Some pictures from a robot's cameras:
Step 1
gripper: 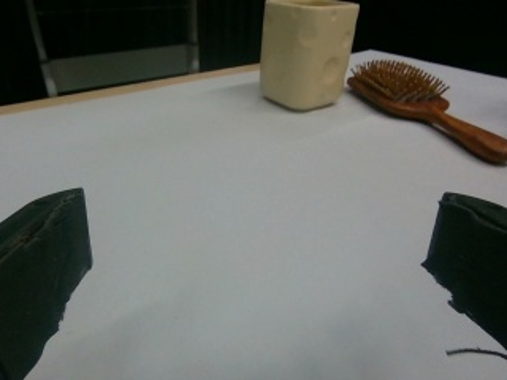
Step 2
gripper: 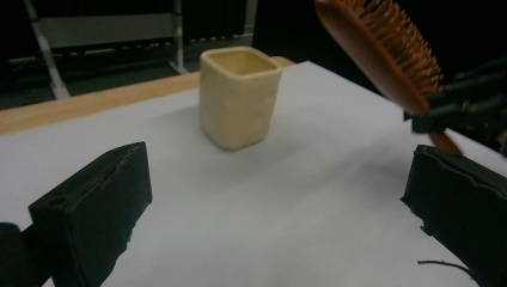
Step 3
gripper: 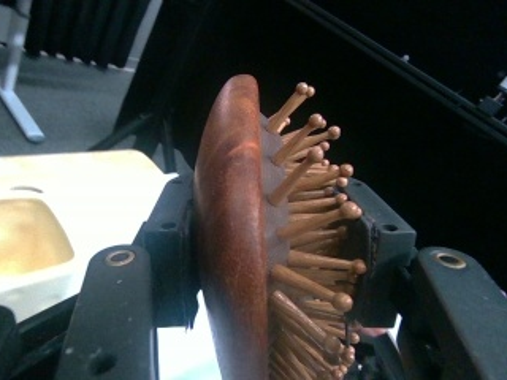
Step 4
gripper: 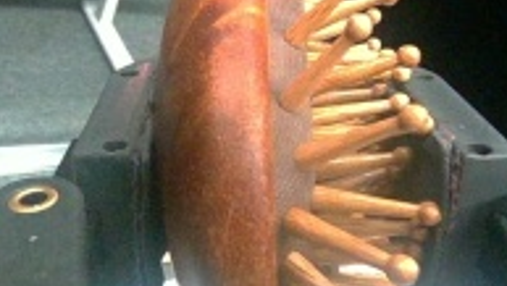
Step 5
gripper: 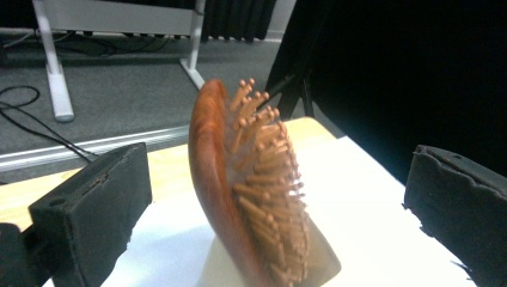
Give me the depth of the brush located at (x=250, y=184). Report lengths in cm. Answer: 10
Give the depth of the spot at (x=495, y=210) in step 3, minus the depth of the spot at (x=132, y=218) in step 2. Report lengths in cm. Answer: 88
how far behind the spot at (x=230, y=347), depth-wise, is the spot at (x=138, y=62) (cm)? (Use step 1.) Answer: 158
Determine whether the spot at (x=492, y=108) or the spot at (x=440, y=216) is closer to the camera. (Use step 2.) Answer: spot at (x=440, y=216)
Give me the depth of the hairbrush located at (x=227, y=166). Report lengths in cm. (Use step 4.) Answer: 7
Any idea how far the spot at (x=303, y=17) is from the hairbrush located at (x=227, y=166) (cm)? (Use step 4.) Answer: 4
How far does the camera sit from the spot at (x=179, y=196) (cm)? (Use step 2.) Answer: 29
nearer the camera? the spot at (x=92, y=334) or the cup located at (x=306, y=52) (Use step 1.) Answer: spot at (x=92, y=334)
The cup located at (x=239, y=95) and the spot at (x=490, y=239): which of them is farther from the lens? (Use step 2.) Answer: cup located at (x=239, y=95)
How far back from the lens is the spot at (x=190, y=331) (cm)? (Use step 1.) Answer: 16
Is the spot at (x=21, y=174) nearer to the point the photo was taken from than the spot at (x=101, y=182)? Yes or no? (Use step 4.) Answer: No
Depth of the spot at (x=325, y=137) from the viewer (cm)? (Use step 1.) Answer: 36
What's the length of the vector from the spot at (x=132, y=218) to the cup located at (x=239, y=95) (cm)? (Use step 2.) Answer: 23
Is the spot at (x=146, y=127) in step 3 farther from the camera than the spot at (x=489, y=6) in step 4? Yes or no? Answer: Yes
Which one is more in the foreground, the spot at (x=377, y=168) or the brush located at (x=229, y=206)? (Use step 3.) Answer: brush located at (x=229, y=206)
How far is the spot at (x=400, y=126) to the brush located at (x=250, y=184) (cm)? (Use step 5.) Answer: 119
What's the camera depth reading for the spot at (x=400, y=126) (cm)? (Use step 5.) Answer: 111
